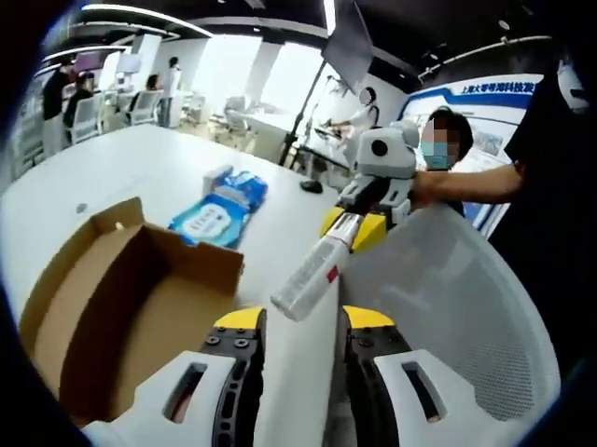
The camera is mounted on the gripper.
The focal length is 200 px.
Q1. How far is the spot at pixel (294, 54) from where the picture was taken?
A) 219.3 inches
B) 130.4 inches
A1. B)

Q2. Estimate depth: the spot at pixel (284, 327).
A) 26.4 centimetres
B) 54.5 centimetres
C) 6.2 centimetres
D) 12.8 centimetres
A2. A)

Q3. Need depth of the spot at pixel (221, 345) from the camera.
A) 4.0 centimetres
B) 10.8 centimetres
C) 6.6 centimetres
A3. C)

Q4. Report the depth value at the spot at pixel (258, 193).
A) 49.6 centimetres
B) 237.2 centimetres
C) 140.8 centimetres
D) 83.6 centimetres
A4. A)

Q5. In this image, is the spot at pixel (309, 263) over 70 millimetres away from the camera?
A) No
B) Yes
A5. B)

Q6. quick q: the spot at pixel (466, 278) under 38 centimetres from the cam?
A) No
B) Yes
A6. B)

